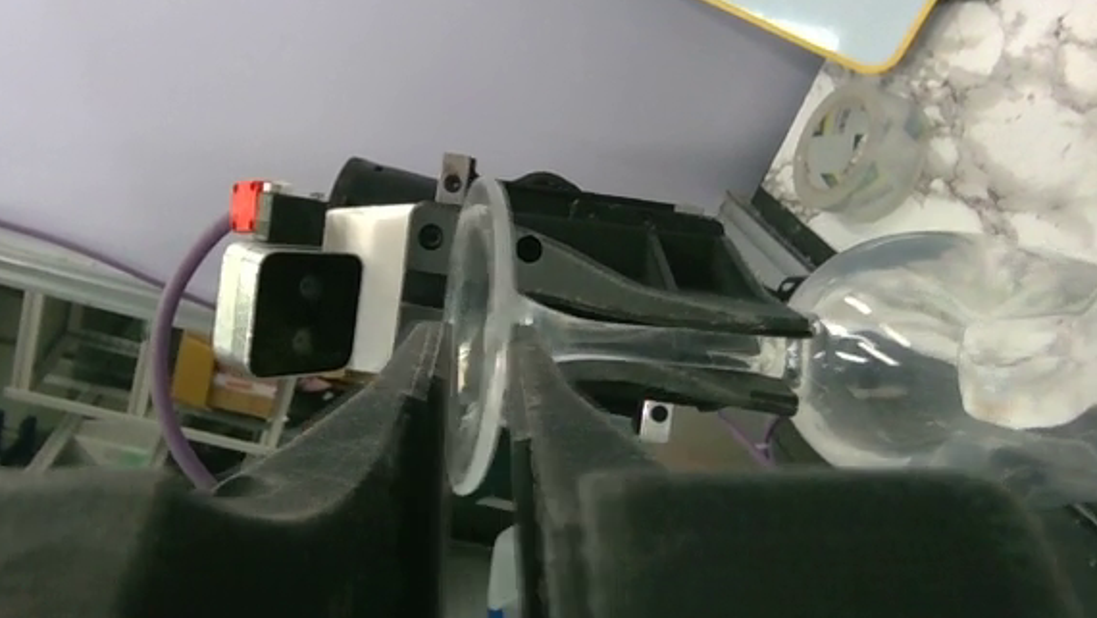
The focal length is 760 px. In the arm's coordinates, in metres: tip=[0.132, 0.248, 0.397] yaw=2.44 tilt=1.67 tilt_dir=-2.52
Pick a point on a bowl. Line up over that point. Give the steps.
Bowl: at (907, 351)
Going straight down, the gripper lands: right of the image
Gap right in the image ≈ 0.017 m (measured in the arm's xy plane; from this camera angle, the point appears left of the landing spot)
Gap up in the image ≈ 0.018 m
Image right, in the arm's axes = (cos(yaw), sin(yaw)) = (cos(2.44), sin(2.44)) = (-0.764, 0.645)
Image up, in the arm's axes = (-sin(yaw), cos(yaw)) = (-0.645, -0.764)
Move = gap right * image right + gap up * image up = 0.017 * (-0.764, 0.645) + 0.018 * (-0.645, -0.764) = (-0.025, -0.003) m
Target = tip + move = (0.132, 0.248) + (-0.025, -0.003) = (0.107, 0.245) m
Length of the move = sqrt((-0.025)^2 + (-0.003)^2) = 0.025 m
Already lined up (within 0.02 m)? 0.025 >= 0.02, so no
